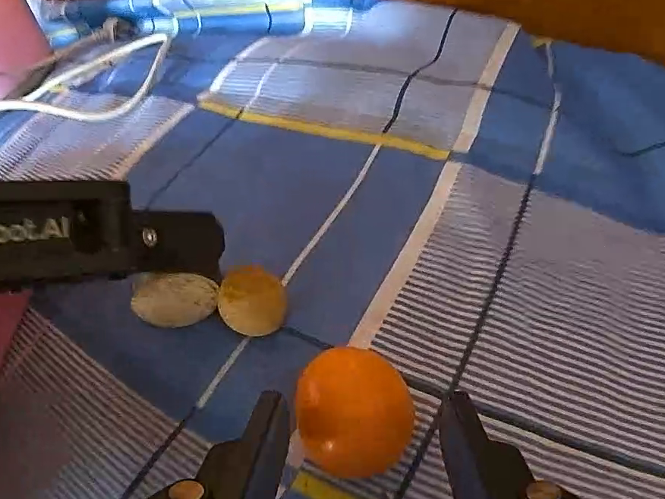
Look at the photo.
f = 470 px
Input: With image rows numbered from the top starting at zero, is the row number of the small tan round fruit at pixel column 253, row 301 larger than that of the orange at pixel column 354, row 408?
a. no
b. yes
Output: a
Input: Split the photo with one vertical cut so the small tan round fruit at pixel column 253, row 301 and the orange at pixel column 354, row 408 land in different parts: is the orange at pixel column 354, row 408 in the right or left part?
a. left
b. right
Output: b
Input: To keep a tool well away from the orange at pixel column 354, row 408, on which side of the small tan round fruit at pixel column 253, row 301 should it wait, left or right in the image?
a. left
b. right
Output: a
